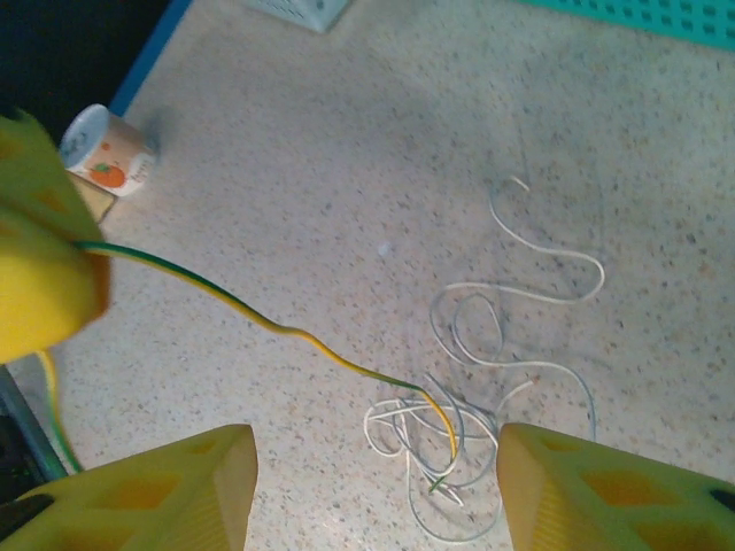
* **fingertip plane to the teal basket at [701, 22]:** 18.3 cm
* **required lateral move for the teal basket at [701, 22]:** Right
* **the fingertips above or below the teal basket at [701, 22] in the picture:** Below
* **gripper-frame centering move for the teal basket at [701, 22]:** Right by 15.9 cm / up by 8.9 cm
